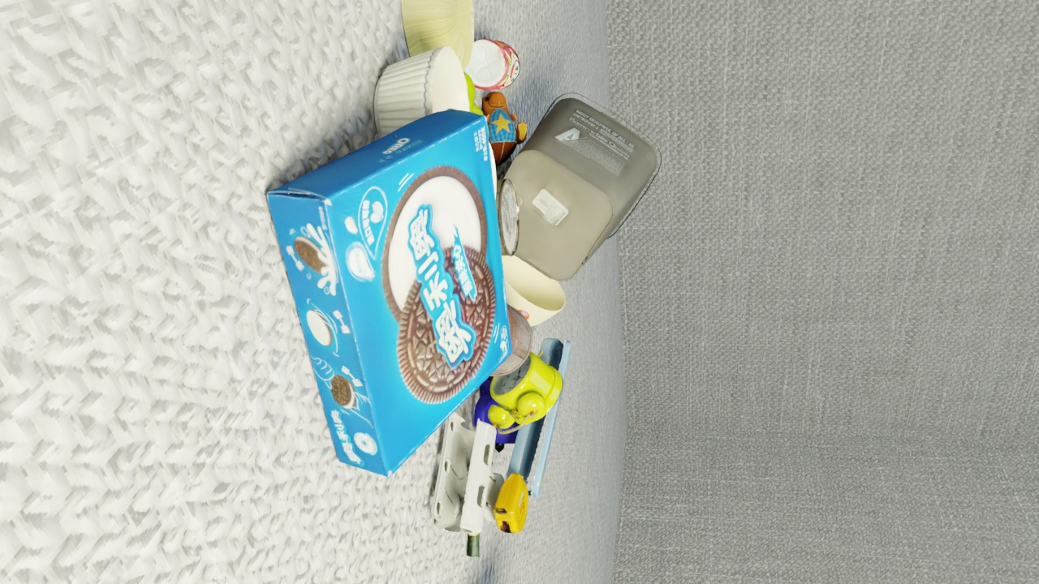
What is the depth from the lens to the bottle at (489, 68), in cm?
96.9
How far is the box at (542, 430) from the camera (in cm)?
97.2
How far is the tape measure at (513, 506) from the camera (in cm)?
89.1
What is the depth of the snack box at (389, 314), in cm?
60.1
